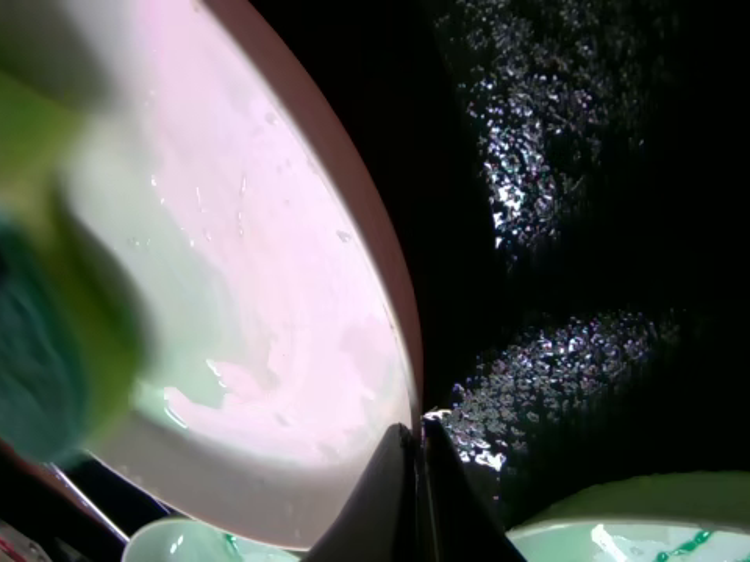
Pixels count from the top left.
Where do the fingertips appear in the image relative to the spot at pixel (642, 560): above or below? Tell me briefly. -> In the image, the fingertips are above the spot at pixel (642, 560).
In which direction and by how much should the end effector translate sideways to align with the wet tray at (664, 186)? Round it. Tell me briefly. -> Should be 4 cm to the right.
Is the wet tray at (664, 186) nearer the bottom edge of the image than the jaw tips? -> No.
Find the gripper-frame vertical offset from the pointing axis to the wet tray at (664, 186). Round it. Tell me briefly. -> Just 5 cm up.
